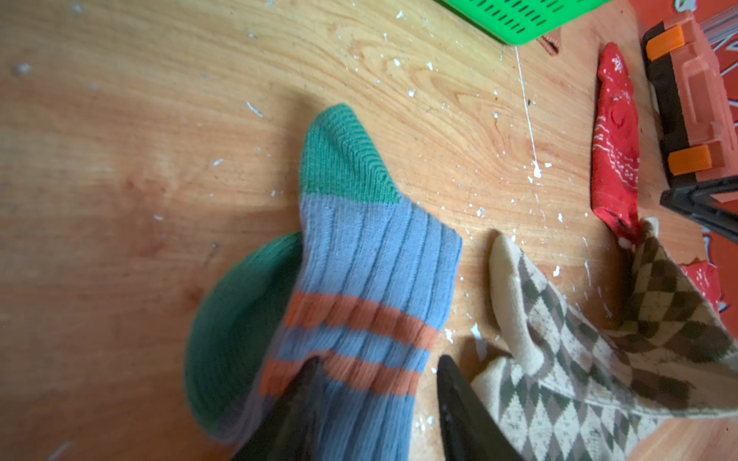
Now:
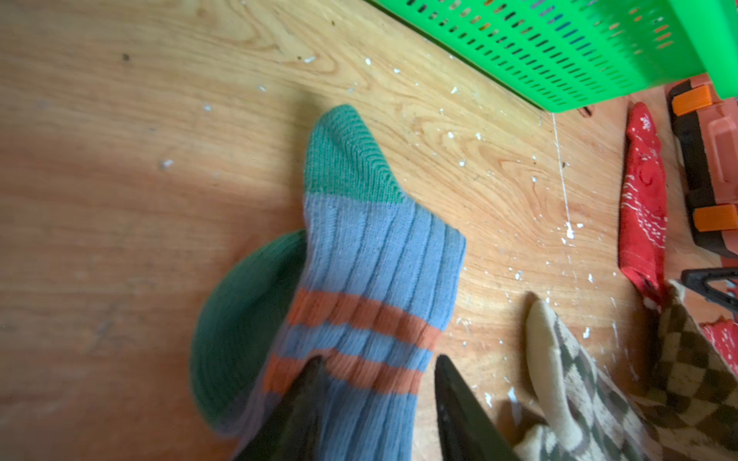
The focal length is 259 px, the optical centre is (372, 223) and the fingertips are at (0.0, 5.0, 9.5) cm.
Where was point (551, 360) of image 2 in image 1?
[510, 288]
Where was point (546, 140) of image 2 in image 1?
[509, 76]
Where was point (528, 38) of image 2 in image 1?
out of view
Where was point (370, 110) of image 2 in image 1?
[297, 28]
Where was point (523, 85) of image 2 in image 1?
[482, 13]
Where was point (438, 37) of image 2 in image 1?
out of view
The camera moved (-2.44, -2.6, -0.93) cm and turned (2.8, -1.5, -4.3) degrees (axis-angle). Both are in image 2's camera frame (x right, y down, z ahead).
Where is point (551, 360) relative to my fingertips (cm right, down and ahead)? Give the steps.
Same point in image 1: (510, 288)
Lens distortion: small, but non-square pixels can throw off triangulation
Estimated depth ≈ 14.7 cm
Right of the camera ≈ 10.1 cm
Down from the camera ≈ 7.3 cm
Offset = (right, down, depth) - fingertips = (10.1, 7.3, 14.7) - (0.0, 5.0, 9.5) = (10.1, 2.3, 5.2) cm
Would the fingertips close on that exact spot? no
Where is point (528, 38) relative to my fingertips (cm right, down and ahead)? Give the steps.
Same point in image 1: out of view, so can't triangulate
Estimated depth ≈ 14.3 cm
Right of the camera ≈ 8.6 cm
Down from the camera ≈ -9.6 cm
Offset = (right, down, depth) - fingertips = (8.6, -9.6, 14.3) - (0.0, 5.0, 9.5) = (8.6, -14.6, 4.8) cm
Would the fingertips close on that exact spot? no
